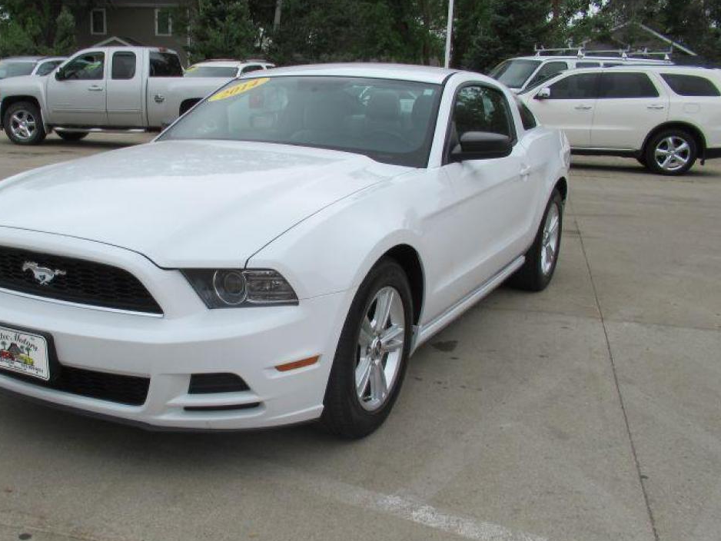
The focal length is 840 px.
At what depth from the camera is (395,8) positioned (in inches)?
1720

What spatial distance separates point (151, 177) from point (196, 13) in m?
34.1

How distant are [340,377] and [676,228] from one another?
696 cm

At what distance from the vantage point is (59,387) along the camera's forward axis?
315cm

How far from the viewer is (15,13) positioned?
44487mm

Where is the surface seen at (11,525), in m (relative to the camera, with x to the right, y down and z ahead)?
(-1.20, 0.88, 2.80)

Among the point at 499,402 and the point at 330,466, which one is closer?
the point at 330,466

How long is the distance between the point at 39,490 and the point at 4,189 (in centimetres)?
144

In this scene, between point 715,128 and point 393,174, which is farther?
point 715,128

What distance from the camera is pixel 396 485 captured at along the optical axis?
129 inches

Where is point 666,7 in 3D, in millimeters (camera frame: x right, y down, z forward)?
(17449, -15054, 50513)

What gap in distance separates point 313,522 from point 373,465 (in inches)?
20.7

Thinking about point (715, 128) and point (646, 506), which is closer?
point (646, 506)

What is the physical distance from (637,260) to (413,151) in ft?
13.3

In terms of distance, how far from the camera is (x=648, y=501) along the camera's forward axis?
328 cm

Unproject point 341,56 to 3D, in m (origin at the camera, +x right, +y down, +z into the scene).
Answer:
(-0.69, -7.48, 29.82)

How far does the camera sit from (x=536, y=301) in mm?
6109

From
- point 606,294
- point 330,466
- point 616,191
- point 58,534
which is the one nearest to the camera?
point 58,534

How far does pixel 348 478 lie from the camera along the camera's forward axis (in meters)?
3.32

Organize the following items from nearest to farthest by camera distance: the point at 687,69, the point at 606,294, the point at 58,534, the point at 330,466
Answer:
the point at 58,534
the point at 330,466
the point at 606,294
the point at 687,69

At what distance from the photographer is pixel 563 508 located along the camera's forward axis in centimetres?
318

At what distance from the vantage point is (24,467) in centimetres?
321

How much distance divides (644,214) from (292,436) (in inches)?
302
